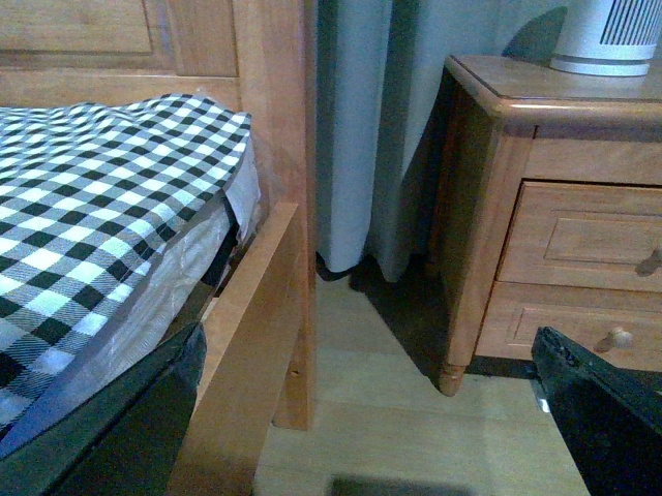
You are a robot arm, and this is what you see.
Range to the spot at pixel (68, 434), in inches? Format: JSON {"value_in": 2.6}
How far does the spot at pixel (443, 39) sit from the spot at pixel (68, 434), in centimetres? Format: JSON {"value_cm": 78.0}
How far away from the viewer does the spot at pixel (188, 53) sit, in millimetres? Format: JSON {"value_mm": 375}
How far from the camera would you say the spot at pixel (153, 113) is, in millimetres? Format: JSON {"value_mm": 342}
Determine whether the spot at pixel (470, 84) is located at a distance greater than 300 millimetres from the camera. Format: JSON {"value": true}
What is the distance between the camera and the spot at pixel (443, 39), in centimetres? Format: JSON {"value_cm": 69.7}
